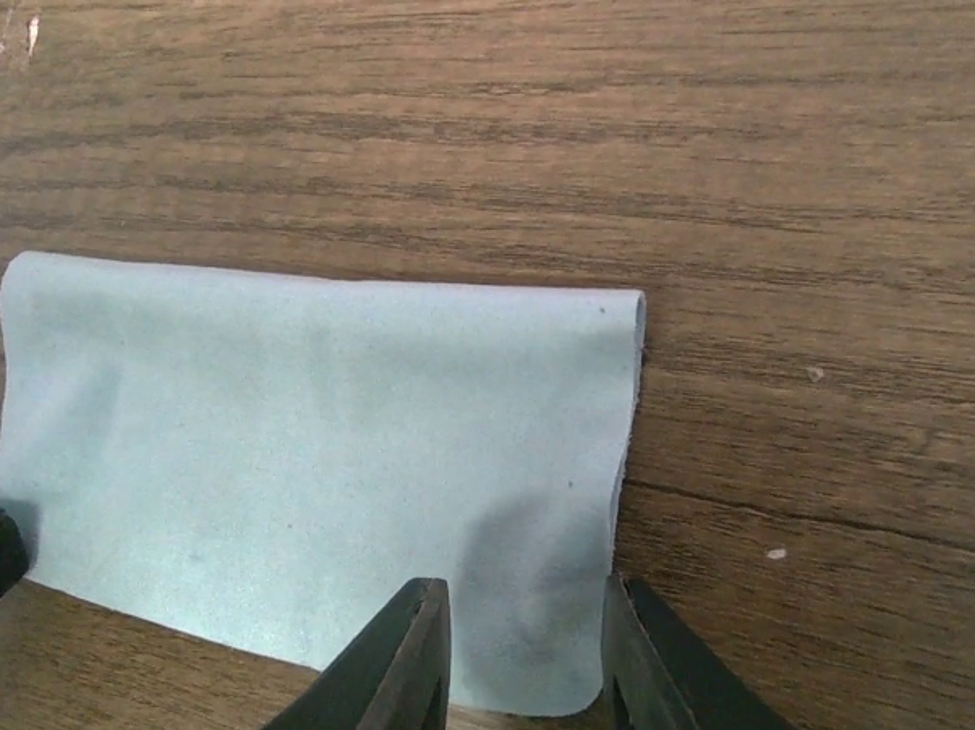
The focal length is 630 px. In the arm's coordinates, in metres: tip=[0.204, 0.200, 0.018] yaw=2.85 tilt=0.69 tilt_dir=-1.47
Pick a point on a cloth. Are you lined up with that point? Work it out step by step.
Cloth: at (243, 452)
Where the gripper would land if lowered vertically: (535, 611)
Error right in the image ≈ -0.057 m
Error up in the image ≈ 0.026 m
Image right, in the arm's axes = (cos(yaw), sin(yaw)) = (cos(2.85), sin(2.85)) = (-0.958, 0.287)
Image up, in the arm's axes = (-sin(yaw), cos(yaw)) = (-0.287, -0.958)
Move = error right × image right + error up × image up = -0.057 × (-0.958, 0.287) + 0.026 × (-0.287, -0.958) = (0.047, -0.041) m
Target = tip + move = (0.204, 0.200) + (0.047, -0.041) = (0.251, 0.159) m
Distance to move = √(0.047² + (-0.041)²) = 0.062 m
Lined up (within 0.02 m)? 0.062 ≥ 0.02, so no
